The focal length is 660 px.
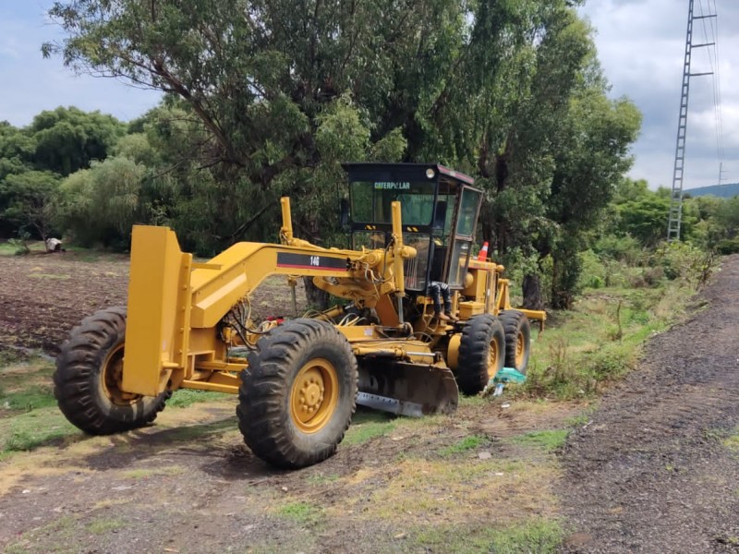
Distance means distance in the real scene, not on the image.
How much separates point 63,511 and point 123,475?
0.74m

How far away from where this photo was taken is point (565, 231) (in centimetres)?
1881

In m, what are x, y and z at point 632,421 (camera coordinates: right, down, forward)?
(2.39, 1.32, 6.01)

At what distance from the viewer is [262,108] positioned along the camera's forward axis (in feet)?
34.1

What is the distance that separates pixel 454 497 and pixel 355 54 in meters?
8.13

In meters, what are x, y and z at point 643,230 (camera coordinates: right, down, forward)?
(19.78, -3.37, 47.66)

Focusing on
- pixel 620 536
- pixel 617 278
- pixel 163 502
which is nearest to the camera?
pixel 620 536

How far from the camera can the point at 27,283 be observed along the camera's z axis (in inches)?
932

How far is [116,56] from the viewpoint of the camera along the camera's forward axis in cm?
970

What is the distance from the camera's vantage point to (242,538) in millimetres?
3957

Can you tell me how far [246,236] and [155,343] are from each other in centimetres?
663

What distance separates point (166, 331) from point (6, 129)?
67541mm

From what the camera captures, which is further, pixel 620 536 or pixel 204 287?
pixel 204 287

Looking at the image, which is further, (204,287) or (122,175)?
(122,175)

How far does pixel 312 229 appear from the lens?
1141 centimetres

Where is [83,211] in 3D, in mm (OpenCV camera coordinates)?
(-18985, -4324, 43812)

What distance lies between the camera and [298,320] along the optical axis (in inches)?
223

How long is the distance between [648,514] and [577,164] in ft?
49.5

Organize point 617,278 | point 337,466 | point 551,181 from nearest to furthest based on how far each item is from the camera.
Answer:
point 337,466, point 551,181, point 617,278

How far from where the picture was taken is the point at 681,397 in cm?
702

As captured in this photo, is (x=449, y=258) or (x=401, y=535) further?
(x=449, y=258)

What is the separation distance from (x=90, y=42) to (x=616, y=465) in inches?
347

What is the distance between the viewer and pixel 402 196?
8.20m
